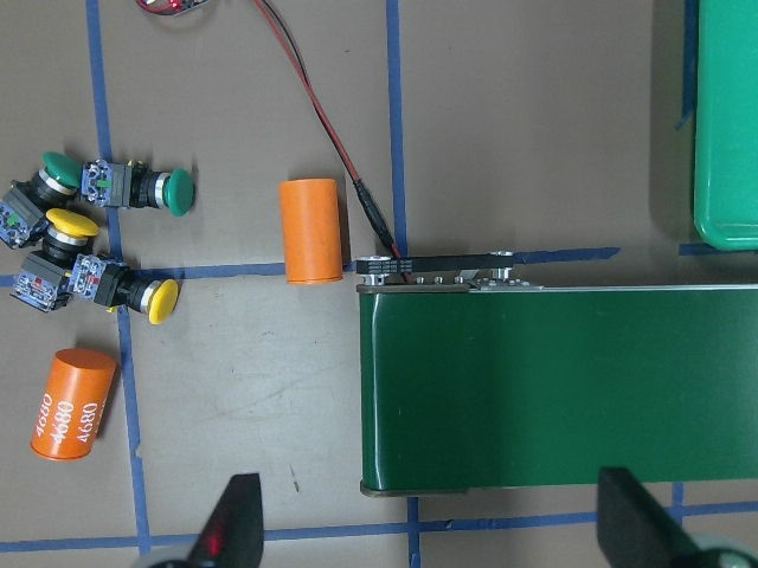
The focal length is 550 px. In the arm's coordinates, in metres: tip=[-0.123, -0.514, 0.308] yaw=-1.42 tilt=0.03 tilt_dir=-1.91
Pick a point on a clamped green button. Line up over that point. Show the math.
Clamped green button: pixel (62, 168)
Where the gripper would land: (391, 323)
Offset right in the image ~ -0.263 m
Offset up in the image ~ 0.121 m
Image right, in the arm's axes = (cos(yaw), sin(yaw)) = (cos(-1.42), sin(-1.42)) = (0.150, -0.989)
Image up, in the arm's axes = (-sin(yaw), cos(yaw)) = (0.989, 0.150)
Move = offset right * image right + offset up * image up = -0.263 * (0.150, -0.989) + 0.121 * (0.989, 0.150) = (0.080, 0.278) m
Goal = tip + move = (-0.123, -0.514) + (0.080, 0.278) = (-0.043, -0.236) m
Length of the move = sqrt(0.080**2 + 0.278**2) = 0.289 m
Already lined up (within 0.02 m)? 0.289 >= 0.02, so no
